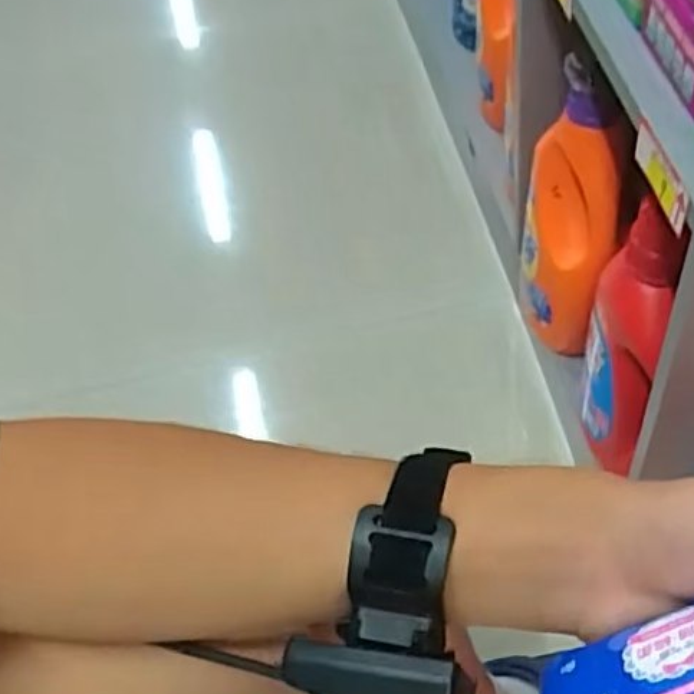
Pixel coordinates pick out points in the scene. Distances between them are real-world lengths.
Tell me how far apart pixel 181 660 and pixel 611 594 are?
0.187 meters

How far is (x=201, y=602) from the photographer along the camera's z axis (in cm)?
30.2

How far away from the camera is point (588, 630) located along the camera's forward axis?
27.1cm

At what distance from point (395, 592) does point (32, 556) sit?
0.435 ft

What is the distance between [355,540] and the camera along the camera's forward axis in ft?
0.952

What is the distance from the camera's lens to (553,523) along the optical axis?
0.274 m

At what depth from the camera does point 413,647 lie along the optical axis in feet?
0.950

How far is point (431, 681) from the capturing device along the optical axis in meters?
0.278

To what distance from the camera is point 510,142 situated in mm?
1089

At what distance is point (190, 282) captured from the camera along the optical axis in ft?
7.450

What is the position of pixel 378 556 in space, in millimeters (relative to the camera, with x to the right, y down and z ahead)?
(11, 75, 284)

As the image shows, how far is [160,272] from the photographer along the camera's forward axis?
7.589 feet

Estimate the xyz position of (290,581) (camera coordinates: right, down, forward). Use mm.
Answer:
(-20, 86, 294)

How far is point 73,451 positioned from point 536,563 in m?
0.179

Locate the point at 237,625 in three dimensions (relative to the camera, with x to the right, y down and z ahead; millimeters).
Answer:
(-41, 107, 309)
